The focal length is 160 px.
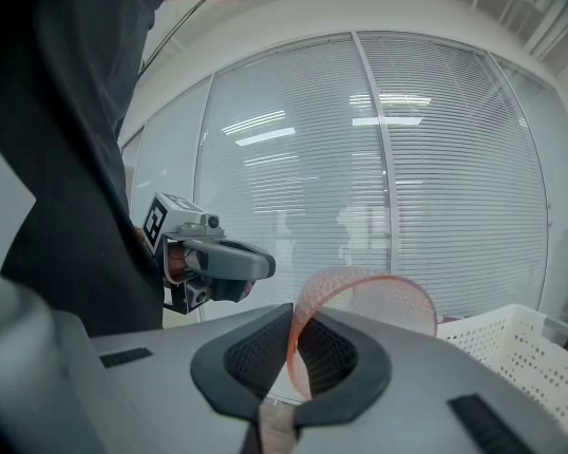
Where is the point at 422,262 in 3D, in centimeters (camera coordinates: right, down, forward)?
(58.1, 15.0, 52.2)

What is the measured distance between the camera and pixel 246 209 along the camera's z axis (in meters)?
0.841

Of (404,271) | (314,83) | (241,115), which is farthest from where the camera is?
(241,115)

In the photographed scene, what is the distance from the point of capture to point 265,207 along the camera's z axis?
79.9 cm

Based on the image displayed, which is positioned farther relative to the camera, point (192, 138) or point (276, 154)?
point (192, 138)

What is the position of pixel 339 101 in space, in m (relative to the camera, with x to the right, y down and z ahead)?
(0.266, -0.636, 0.657)

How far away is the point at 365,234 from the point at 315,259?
250 millimetres

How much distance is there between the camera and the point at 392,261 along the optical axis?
57.5 cm

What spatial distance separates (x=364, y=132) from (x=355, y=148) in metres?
0.096

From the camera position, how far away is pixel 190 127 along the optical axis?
3.391ft

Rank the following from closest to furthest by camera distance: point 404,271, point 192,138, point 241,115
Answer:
point 404,271
point 241,115
point 192,138

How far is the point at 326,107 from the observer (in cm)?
68.2

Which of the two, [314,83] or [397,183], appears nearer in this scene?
[397,183]

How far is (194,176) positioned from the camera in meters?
0.991

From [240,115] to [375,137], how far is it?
791 millimetres

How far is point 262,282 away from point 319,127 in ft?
2.751

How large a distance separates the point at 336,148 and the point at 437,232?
586mm

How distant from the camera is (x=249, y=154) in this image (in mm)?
838

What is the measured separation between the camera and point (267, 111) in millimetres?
803

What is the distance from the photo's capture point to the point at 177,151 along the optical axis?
1079 mm

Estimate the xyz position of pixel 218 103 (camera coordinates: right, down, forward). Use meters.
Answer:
(-0.487, -0.873, 0.949)

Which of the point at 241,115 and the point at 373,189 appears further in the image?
the point at 241,115

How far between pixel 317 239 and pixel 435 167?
0.630 m
